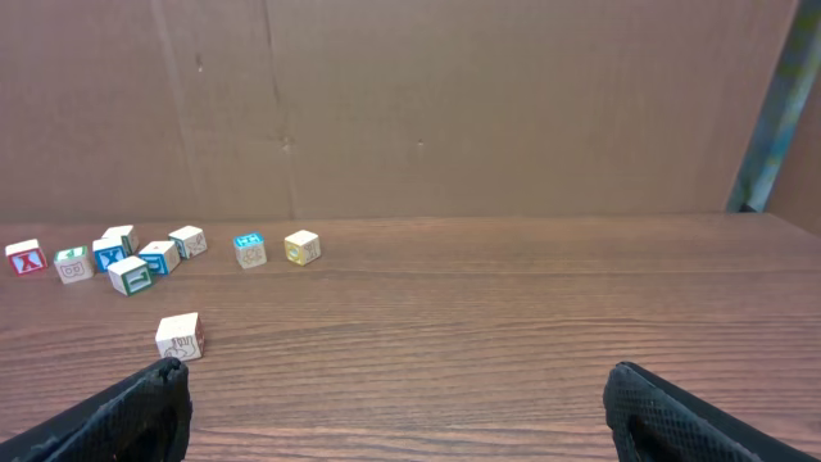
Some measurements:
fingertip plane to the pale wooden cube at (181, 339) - 0.208 meters
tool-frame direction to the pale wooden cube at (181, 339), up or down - down
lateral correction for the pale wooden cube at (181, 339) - left
